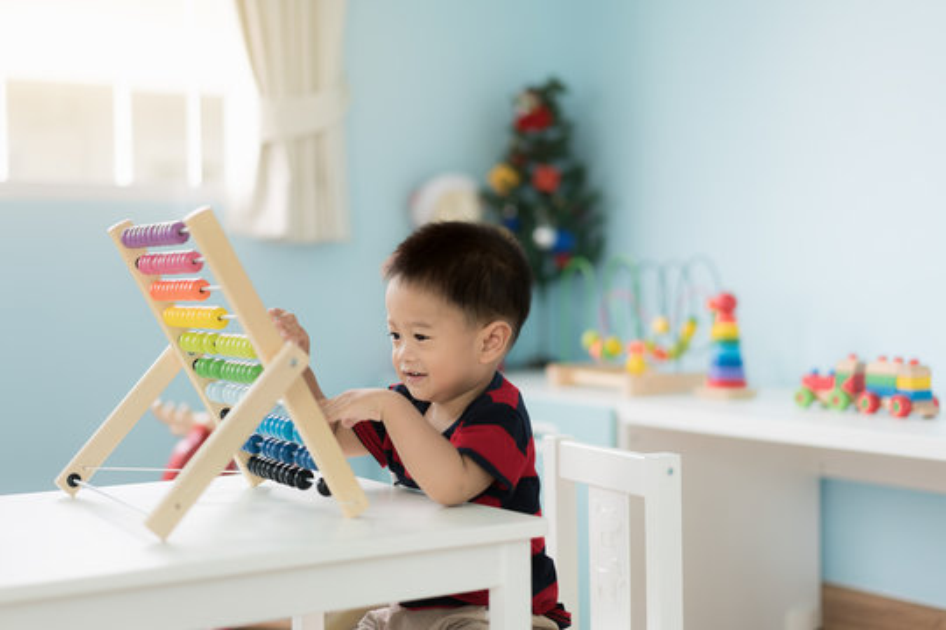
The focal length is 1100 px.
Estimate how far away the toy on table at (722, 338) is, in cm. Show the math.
Edges: (726, 291), (725, 398)
True span ≈ 24.1 cm
Span in the image = sqrt((726 - 725)^2 + (398 - 291)^2) = 107 px
Depth = focal length * true span / span in the image = 1100 * 24.1 / 107 = 247.8 cm
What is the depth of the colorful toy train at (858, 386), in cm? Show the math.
Edges: (799, 383), (938, 399)
True span ≈ 28.2 cm
Span in the image = sqrt((938 - 799)^2 + (399 - 383)^2) = 140 px
Depth = focal length * true span / span in the image = 1100 * 28.2 / 140 = 221.6 cm
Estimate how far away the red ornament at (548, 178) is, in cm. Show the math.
Edges: (531, 178), (561, 178)
True span ≈ 8.7 cm
Span in the image = 561 - 531 = 30 px
Depth = focal length * true span / span in the image = 1100 * 8.7 / 30 = 319.0 cm
